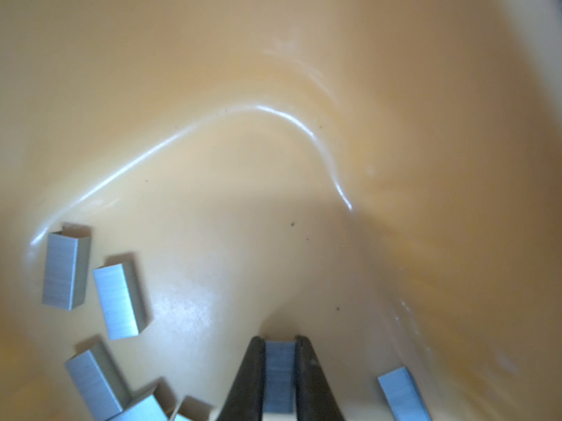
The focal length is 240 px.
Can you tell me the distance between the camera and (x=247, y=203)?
92 mm

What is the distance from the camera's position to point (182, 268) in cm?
9.4

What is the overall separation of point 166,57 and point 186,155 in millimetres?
37

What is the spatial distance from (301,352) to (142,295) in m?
0.066

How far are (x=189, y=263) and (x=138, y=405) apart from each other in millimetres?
57

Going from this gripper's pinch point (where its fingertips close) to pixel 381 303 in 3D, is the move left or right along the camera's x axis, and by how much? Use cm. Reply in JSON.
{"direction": "right", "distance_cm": 4.1}

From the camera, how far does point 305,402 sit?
0.064m

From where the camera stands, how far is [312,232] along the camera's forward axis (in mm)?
92

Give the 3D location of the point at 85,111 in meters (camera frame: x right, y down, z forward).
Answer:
(-0.078, -0.037, 0.094)

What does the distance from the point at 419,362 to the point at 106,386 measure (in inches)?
4.90

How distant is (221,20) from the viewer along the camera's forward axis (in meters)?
0.089

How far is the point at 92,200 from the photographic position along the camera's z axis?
9.2 cm

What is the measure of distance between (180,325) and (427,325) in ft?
0.319

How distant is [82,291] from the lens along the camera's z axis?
9.4 centimetres

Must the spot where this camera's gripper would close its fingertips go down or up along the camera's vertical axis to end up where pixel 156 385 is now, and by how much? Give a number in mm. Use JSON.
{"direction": "down", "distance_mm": 17}

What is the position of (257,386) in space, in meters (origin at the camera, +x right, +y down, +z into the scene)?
(-0.007, 0.048, 0.069)

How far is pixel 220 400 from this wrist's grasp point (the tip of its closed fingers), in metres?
0.032

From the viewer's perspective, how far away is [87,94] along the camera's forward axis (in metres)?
0.093

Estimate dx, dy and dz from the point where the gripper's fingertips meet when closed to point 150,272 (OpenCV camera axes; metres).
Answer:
(-0.050, -0.028, 0.000)

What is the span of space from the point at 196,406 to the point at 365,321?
77 mm

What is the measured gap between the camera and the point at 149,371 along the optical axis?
9.7cm

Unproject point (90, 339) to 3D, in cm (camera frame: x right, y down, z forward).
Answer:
(-7.9, 5.0, 9.7)
